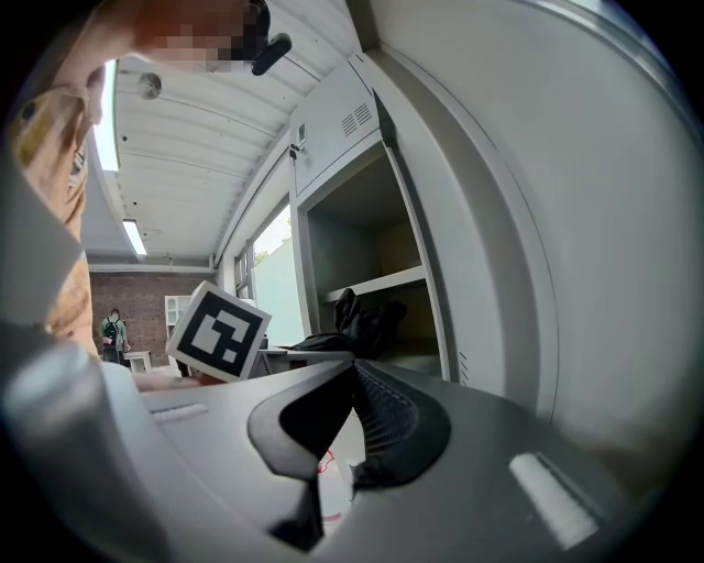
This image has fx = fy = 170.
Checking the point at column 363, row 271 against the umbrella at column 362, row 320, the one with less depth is the umbrella at column 362, row 320.
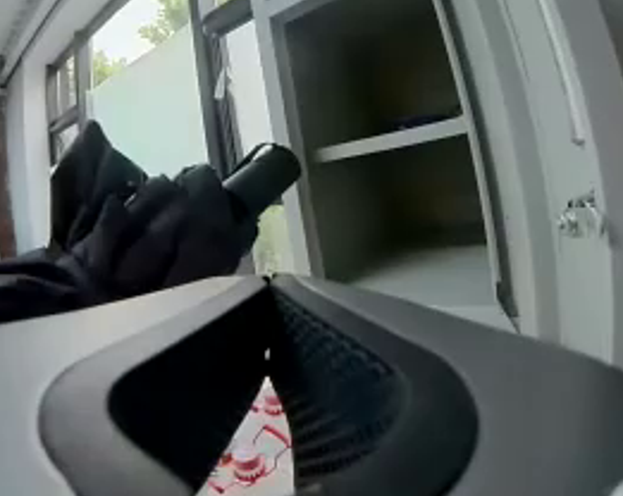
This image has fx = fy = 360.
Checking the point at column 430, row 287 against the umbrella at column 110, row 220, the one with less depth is the umbrella at column 110, row 220.
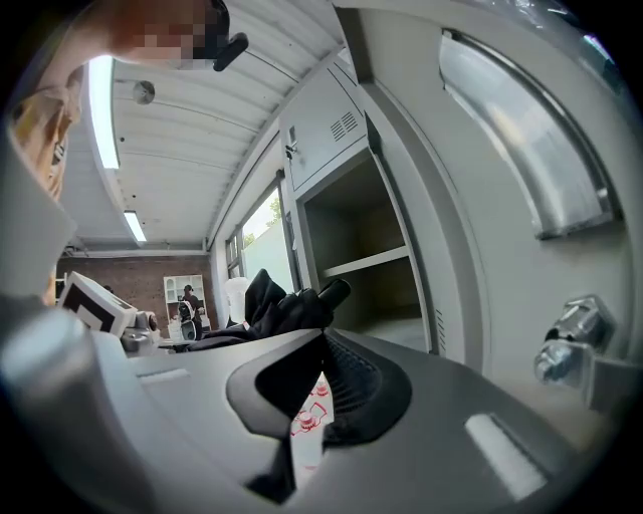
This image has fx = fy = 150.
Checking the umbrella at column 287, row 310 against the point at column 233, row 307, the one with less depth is the umbrella at column 287, row 310.
